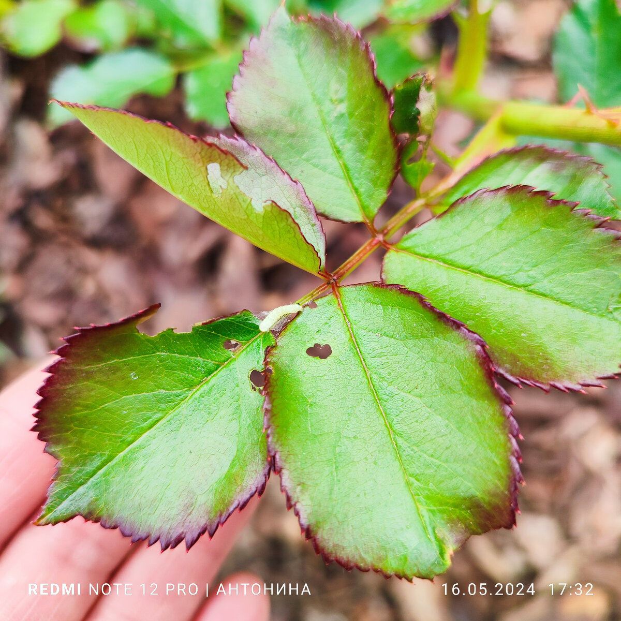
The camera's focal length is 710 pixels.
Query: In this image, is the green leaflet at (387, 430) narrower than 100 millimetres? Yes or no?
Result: Yes
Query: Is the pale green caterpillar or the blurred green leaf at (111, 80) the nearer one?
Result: The pale green caterpillar, it seems.
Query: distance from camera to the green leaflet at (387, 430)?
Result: Approximately 124 millimetres.
